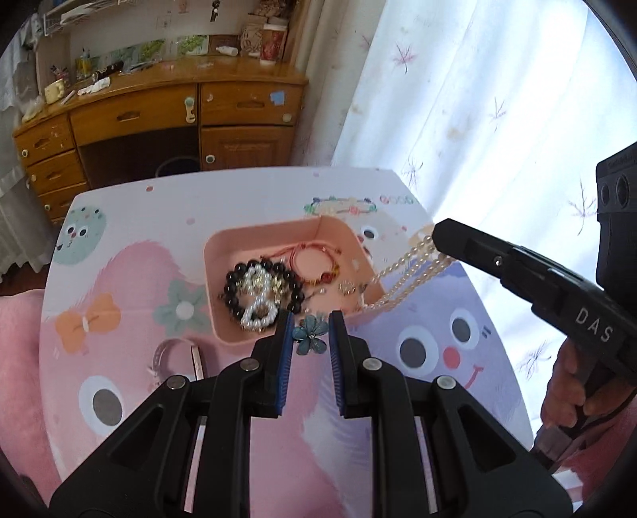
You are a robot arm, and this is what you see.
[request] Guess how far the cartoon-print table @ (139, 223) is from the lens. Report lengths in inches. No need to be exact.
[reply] Its depth is about 11 in.
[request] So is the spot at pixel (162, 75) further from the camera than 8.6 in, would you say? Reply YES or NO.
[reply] YES
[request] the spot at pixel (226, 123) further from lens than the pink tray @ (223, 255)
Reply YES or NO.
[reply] YES
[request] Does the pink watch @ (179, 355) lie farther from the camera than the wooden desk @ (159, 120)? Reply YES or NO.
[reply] NO
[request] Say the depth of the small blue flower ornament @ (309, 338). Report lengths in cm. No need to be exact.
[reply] Maybe 13 cm.
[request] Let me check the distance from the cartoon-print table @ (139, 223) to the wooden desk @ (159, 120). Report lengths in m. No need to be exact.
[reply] Straight line: 0.55 m.
